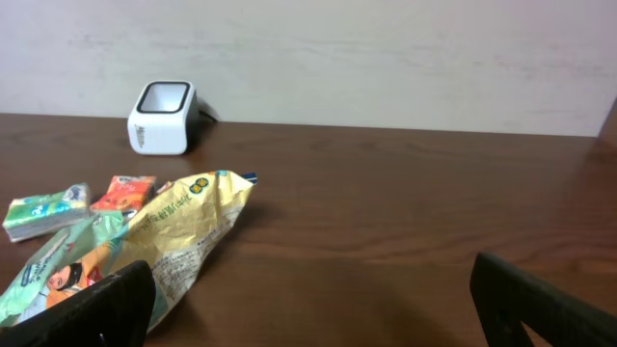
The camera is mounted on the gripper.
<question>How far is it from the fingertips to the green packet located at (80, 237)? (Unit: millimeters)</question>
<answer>The green packet located at (80, 237) is 273 millimeters away.</answer>
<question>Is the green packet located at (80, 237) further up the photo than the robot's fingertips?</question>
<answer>Yes.</answer>
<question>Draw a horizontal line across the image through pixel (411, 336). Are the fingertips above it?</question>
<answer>Yes.</answer>
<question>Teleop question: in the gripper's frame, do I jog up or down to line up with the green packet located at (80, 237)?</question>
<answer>To aim directly at the green packet located at (80, 237), the end effector must shift, in its own frame, down.</answer>
